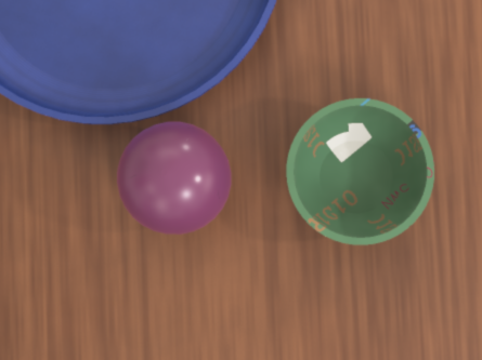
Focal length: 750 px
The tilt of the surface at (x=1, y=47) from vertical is 70 deg.
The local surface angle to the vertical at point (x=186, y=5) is 90 deg.
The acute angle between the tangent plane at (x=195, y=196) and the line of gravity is 51 deg.
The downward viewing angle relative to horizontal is 83 deg.
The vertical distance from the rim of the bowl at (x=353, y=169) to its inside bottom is 0.034 m.
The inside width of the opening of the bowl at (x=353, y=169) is 0.077 m.
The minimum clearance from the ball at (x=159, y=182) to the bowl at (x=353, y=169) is 0.033 m.
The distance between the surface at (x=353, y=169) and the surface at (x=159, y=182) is 0.126 m.
